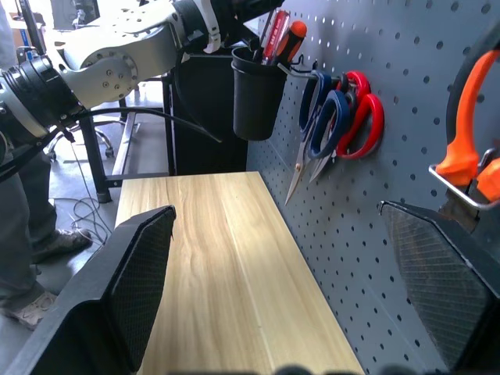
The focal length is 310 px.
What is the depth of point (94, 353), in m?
0.06
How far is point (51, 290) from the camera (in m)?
1.16
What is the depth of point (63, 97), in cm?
27.2
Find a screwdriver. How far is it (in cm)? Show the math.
Position in the image: (291, 43)
Opposite edges: (281, 40), (298, 49)
Apparent size = √((298 − 281)² + (49 − 40)²) = 19 px
Actual size ≈ 2.4 cm
Depth = focal length × actual size / apparent size = 310 × 2.4 / 19 = 39.2 cm
